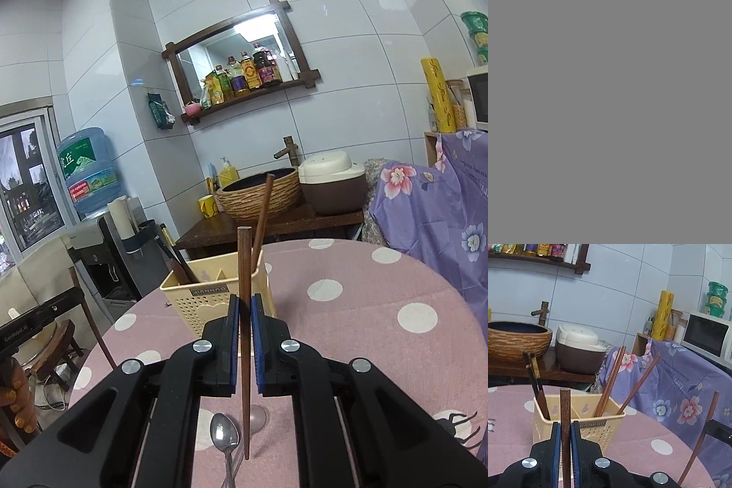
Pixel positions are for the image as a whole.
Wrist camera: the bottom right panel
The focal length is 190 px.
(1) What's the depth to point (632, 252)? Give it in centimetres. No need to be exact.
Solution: About 123 centimetres
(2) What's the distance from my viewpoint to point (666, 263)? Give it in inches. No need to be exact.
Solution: About 54 inches
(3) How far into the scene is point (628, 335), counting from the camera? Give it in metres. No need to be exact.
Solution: About 1.46 metres
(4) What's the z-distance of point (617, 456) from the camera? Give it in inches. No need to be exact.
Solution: About 16 inches
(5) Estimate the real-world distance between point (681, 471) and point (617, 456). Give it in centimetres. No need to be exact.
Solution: About 19 centimetres
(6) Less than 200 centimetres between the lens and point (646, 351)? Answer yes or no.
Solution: Yes
